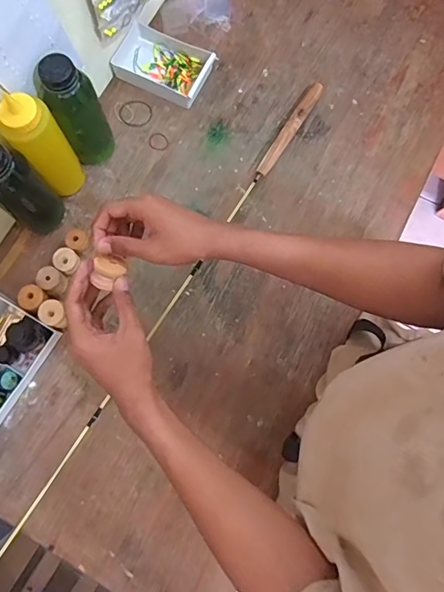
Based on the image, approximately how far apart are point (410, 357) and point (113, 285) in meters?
0.28

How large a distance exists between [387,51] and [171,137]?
37.1cm

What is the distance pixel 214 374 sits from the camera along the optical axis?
2.036 feet

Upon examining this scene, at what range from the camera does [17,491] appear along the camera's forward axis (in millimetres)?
585

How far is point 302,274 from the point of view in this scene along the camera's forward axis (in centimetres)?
44.2

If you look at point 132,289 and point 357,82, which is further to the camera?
point 357,82

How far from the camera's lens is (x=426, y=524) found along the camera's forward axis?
267 millimetres

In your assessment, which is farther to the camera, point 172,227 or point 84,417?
point 84,417

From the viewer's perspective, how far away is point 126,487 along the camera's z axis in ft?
1.96

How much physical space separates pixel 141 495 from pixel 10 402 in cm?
20.8

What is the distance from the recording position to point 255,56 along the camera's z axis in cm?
69.7

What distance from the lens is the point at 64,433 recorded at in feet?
1.97

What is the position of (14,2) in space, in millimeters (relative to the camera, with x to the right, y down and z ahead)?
(-199, -281, 405)

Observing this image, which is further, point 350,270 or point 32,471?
point 32,471

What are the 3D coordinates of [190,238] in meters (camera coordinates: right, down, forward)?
(-0.032, -0.057, 0.445)

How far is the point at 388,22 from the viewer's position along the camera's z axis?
711 mm

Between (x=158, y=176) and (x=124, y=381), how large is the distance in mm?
331

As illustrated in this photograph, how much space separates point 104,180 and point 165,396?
0.32m

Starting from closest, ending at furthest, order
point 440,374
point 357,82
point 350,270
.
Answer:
point 440,374 < point 350,270 < point 357,82

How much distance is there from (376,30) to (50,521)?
2.771 feet

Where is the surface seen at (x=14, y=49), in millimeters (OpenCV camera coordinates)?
(-216, -257, 447)

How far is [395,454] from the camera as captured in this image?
1.063ft

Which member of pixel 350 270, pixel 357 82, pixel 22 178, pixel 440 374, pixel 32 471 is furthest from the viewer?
pixel 357 82
